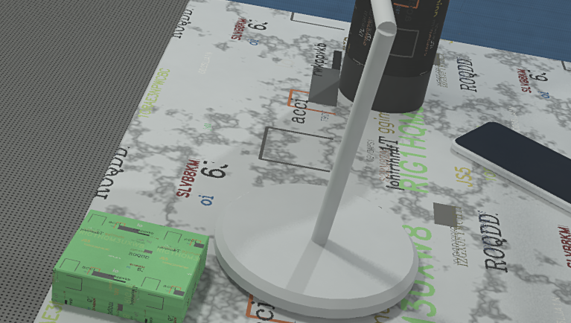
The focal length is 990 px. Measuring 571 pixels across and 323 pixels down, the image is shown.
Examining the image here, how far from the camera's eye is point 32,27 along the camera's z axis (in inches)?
103.08

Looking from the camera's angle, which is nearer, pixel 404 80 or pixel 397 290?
pixel 397 290

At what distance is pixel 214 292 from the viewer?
691 mm

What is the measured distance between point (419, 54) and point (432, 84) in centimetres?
10.5

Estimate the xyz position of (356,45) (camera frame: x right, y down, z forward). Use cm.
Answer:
(6.9, -11.2, 95.2)

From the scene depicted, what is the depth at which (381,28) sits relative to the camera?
58.6cm

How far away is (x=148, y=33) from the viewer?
106.25 inches

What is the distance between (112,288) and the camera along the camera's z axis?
642mm

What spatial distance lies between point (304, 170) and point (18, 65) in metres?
1.733

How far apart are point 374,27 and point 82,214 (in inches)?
44.96

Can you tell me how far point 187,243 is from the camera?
0.688 m

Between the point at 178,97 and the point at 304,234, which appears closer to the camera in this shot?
the point at 304,234

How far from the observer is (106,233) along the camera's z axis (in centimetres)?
68.3

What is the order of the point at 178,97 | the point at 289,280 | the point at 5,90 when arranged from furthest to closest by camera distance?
1. the point at 5,90
2. the point at 178,97
3. the point at 289,280

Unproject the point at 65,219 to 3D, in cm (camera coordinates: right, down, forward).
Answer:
(-42.6, 11.3, 191.5)

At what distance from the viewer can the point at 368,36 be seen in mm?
937

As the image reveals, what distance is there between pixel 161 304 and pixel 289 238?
0.414 ft
